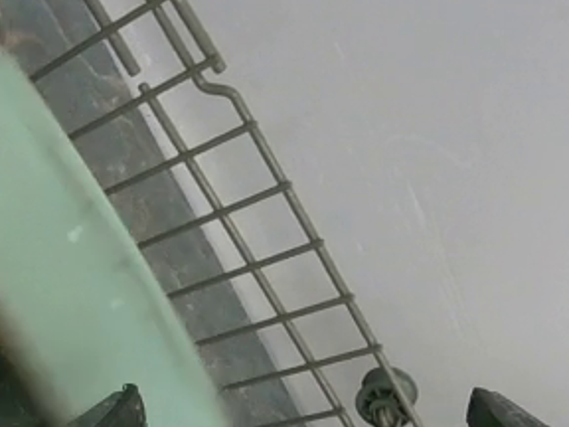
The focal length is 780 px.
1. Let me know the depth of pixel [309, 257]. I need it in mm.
approximately 450 mm
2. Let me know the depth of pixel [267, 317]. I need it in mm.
approximately 460 mm
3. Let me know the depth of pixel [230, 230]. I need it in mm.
approximately 415 mm
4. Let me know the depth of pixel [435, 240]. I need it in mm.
approximately 419 mm
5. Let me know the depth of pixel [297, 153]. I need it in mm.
approximately 430 mm
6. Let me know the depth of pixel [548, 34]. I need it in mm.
approximately 364 mm
